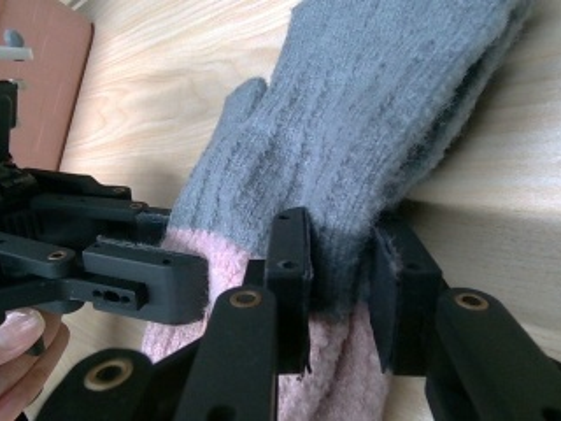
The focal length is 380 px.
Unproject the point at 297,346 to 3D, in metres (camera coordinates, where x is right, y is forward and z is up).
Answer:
(0.003, 0.077, -0.027)

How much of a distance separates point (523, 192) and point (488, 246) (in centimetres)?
1.6

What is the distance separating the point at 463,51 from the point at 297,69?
0.175 feet

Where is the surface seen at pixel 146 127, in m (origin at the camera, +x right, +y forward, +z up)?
(-0.089, 0.257, 0.055)

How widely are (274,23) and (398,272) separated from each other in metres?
0.151

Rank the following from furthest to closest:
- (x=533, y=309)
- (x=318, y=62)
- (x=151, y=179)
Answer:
1. (x=151, y=179)
2. (x=318, y=62)
3. (x=533, y=309)

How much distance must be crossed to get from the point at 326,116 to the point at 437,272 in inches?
2.00

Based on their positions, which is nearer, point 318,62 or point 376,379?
point 376,379

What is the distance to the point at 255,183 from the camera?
0.110m

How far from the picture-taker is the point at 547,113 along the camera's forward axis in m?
0.093

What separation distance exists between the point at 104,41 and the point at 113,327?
0.263 m

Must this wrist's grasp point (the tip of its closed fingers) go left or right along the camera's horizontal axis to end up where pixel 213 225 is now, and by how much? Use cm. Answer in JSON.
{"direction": "left", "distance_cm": 3.4}

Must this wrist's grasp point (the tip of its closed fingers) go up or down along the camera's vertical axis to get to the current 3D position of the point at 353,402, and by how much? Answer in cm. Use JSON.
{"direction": "down", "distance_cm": 4.1}

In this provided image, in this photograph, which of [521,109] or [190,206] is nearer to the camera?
[521,109]

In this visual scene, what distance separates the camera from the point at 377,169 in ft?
0.284

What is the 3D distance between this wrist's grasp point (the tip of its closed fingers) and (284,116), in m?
0.038

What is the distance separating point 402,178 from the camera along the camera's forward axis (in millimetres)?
90

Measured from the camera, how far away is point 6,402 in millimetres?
177

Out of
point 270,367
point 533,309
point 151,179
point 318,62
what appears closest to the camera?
point 270,367

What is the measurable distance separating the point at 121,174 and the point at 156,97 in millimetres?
60

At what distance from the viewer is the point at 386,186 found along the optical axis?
88 millimetres

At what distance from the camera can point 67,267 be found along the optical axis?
12.7 centimetres

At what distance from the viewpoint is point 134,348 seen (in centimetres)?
21.3

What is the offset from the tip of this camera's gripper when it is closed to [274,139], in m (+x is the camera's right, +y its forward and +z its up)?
(-0.016, 0.004, 0.028)

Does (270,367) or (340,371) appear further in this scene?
(340,371)

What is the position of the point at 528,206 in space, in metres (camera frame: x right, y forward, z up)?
(0.062, 0.092, 0.001)

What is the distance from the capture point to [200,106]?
213mm
